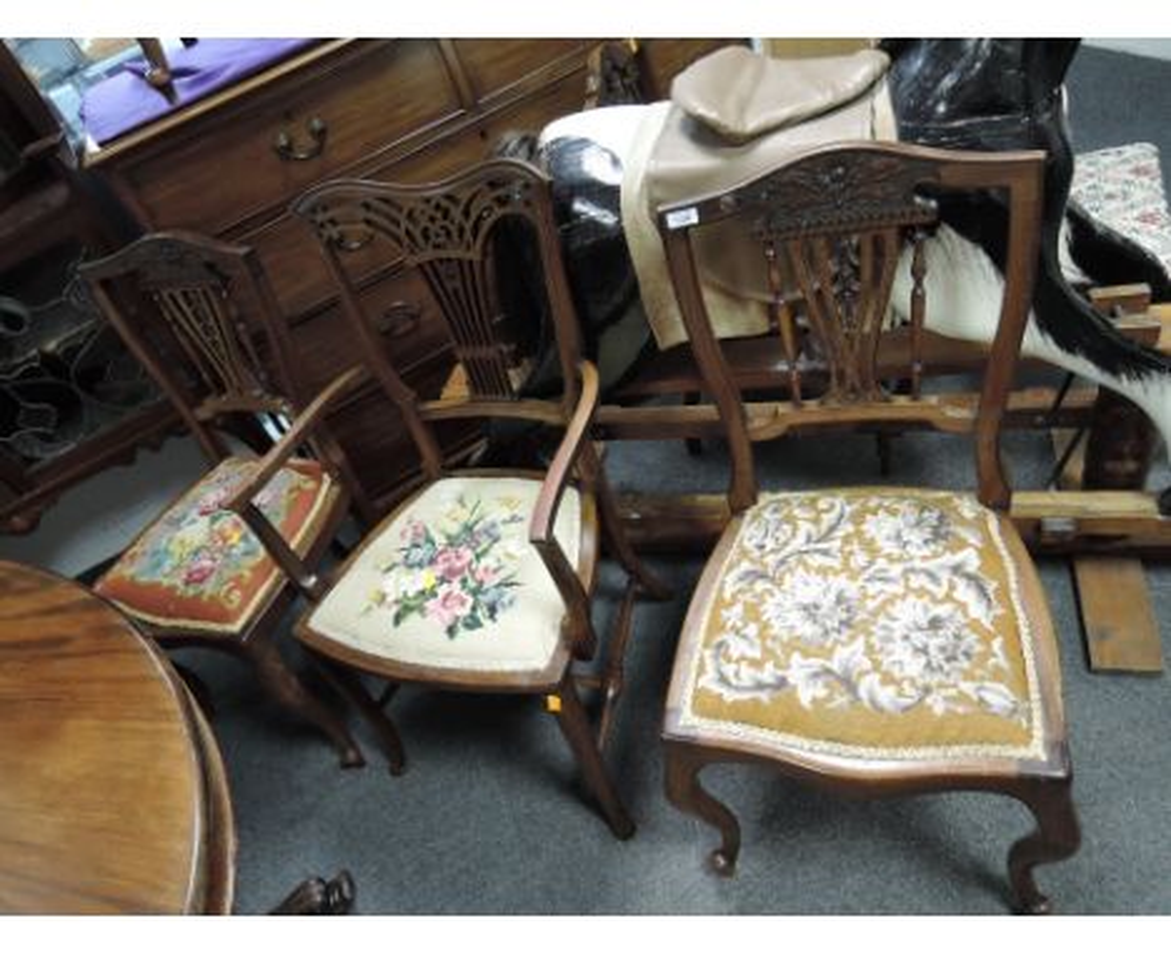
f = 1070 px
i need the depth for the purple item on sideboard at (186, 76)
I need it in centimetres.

~183.2 cm

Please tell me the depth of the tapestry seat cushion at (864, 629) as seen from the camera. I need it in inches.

~53.3 in

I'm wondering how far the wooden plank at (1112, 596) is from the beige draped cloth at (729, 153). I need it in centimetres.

~95.3 cm

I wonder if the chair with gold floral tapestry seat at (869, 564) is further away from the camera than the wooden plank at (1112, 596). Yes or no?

no

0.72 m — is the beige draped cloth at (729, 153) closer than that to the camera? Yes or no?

no

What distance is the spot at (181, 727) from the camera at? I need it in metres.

~1.151 m

